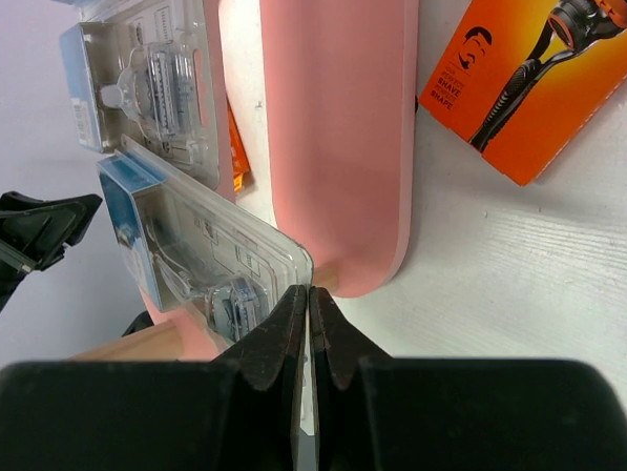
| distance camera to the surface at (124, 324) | 94.0 centimeters |
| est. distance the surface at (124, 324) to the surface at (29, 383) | 101.5 centimeters |
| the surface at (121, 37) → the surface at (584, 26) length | 26.1 centimeters |
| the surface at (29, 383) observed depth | 3.2 centimeters |
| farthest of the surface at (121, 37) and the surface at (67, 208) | the surface at (67, 208) |
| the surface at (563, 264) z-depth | 27.4 centimeters |
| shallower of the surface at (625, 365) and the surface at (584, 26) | the surface at (584, 26) |
